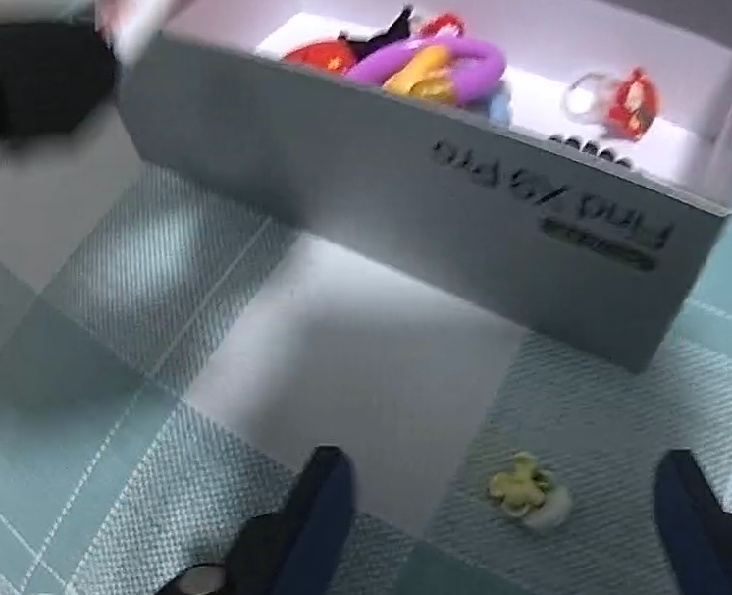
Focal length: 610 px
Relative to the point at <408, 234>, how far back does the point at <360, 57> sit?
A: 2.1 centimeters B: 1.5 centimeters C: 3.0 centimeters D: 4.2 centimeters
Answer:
D
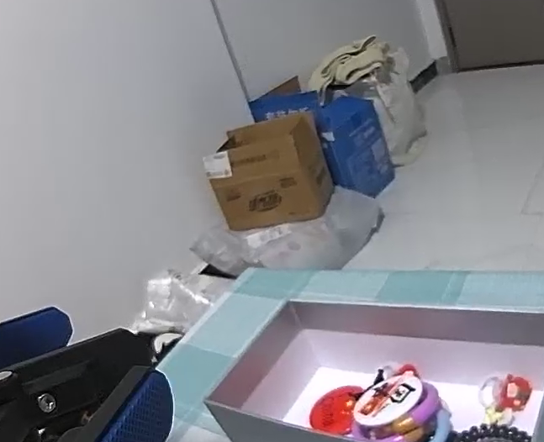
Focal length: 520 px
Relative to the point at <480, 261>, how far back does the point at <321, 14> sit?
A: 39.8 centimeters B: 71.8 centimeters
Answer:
B
